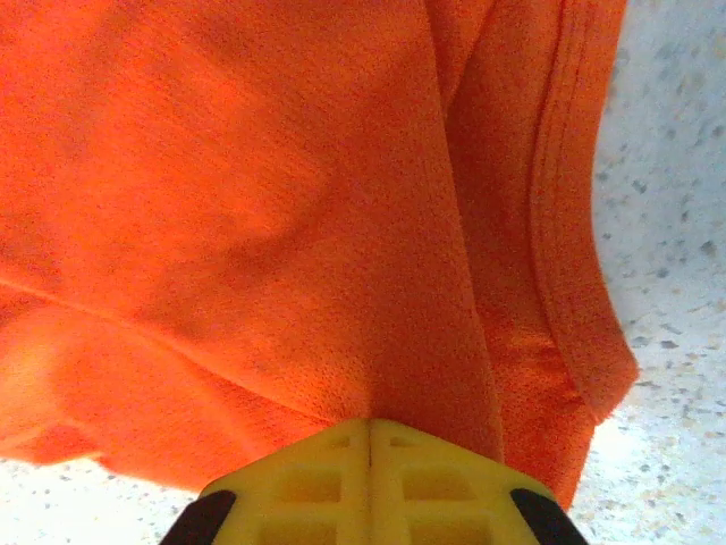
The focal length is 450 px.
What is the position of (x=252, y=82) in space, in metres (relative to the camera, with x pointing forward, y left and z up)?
(0.099, 0.025, 0.043)

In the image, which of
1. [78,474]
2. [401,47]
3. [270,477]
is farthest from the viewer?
[78,474]

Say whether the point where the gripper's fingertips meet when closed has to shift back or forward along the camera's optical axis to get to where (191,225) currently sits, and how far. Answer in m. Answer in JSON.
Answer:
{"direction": "forward", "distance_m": 0.019}

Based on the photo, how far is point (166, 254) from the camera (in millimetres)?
115

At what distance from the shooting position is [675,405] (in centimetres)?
11.1

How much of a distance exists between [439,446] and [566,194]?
0.062 m

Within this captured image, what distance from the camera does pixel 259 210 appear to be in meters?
0.106

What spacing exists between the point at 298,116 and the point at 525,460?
0.099m

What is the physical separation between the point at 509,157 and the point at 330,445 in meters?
0.071

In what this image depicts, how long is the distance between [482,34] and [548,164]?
31 mm

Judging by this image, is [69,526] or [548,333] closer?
[548,333]

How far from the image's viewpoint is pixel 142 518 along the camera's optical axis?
0.160 m

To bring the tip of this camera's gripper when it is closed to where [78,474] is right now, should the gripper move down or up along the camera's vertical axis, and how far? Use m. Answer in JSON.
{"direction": "down", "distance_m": 0.037}

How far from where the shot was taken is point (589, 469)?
12.0 cm

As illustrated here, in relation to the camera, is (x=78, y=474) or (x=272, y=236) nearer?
(x=272, y=236)

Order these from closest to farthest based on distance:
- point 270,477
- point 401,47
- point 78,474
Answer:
point 270,477, point 401,47, point 78,474

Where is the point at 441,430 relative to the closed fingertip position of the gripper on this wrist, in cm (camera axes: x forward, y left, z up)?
(0.3, -1.5, 0.1)

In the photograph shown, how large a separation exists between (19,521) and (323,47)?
209 mm

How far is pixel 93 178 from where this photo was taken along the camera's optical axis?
114 mm

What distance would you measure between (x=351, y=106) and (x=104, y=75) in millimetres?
62

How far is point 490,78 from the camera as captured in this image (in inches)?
3.77

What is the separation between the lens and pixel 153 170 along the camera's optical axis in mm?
110

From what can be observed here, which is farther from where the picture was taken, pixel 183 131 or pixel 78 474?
pixel 78 474

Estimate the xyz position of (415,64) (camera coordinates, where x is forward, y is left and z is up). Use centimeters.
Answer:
(9.1, -1.1, 4.4)

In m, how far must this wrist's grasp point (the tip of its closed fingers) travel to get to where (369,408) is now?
0.008

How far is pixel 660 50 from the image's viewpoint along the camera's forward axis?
0.300 feet

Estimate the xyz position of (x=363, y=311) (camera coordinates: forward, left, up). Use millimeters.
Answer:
(98, 0, -8)
